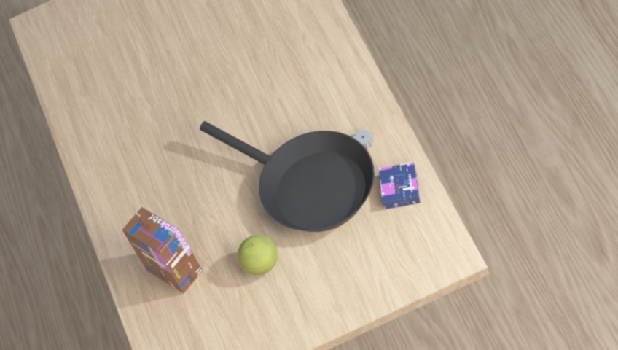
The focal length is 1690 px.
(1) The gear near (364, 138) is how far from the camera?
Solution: About 3.5 meters from the camera.
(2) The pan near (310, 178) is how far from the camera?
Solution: About 3.5 meters from the camera.
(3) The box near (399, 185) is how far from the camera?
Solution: About 3.4 meters from the camera.
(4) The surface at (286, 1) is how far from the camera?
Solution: About 3.7 meters from the camera.
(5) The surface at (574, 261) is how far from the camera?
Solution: About 4.2 meters from the camera.
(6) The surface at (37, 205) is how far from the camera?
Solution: About 4.7 meters from the camera.
